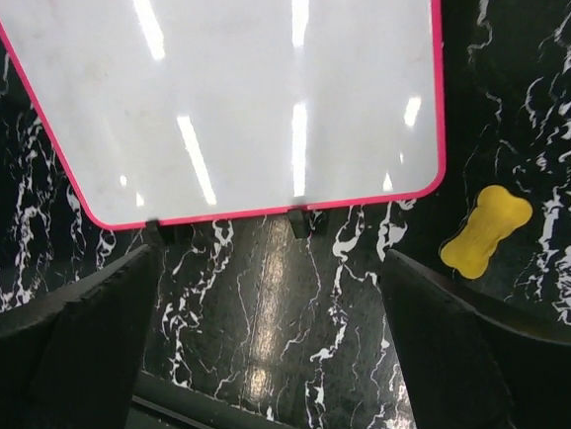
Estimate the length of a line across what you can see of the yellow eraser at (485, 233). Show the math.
Physical size ≈ 7.1 cm
Edge pixels: (459, 272), (512, 194)
Size in pixels = √((512 - 459)² + (272 - 194)²) = 94 px
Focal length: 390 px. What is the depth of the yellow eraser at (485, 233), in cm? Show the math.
Distance = focal length × physical size / size in pixels = 390 × 7.1 / 94 = 29.5 cm
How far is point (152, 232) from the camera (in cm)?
39.2
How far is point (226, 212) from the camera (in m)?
0.366
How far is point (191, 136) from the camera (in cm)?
33.9
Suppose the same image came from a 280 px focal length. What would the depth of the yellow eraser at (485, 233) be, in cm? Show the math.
Distance = focal length × physical size / size in pixels = 280 × 7.1 / 94 = 21.1 cm
